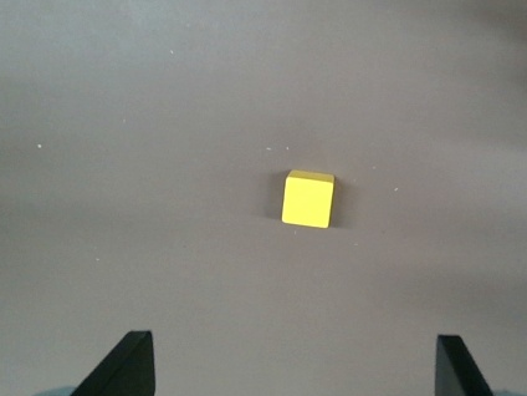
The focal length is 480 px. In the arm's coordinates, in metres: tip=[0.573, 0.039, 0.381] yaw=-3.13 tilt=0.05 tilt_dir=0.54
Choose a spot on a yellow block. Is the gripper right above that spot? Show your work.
Yellow block: pixel (307, 188)
Where the gripper would land: (330, 182)
Gap right in the image ≈ -0.024 m
Gap up in the image ≈ -0.006 m
Image right, in the arm's axes = (cos(yaw), sin(yaw)) = (cos(-3.13), sin(-3.13)) = (-1.000, -0.012)
Image up, in the arm's axes = (-sin(yaw), cos(yaw)) = (0.012, -1.000)
Move = gap right × image right + gap up × image up = -0.024 × (-1.000, -0.012) + (-0.006) × (0.012, -1.000) = (0.024, 0.006) m
Target = tip + move = (0.573, 0.039) + (0.024, 0.006) = (0.597, 0.045) m
Length of the move = √(0.024² + 0.006²) = 0.025 m
Lined up (within 0.02 m)? 0.025 ≥ 0.02, so no
